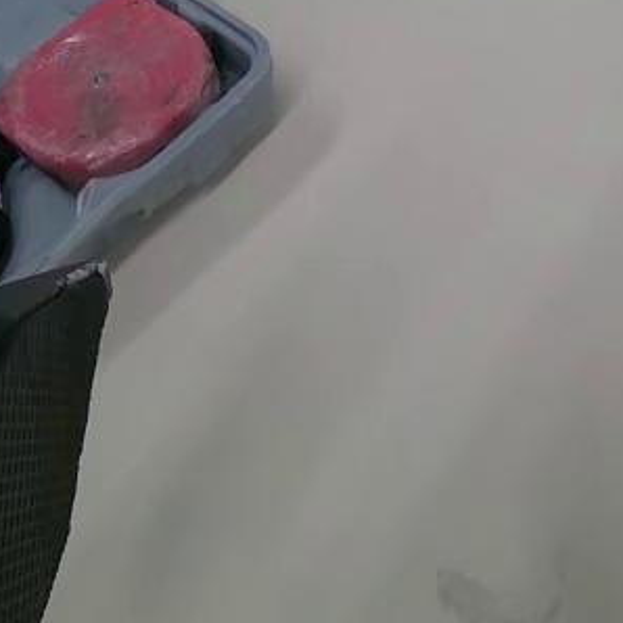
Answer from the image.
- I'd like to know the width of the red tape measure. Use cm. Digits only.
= 5.7
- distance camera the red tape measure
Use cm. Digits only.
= 22.0
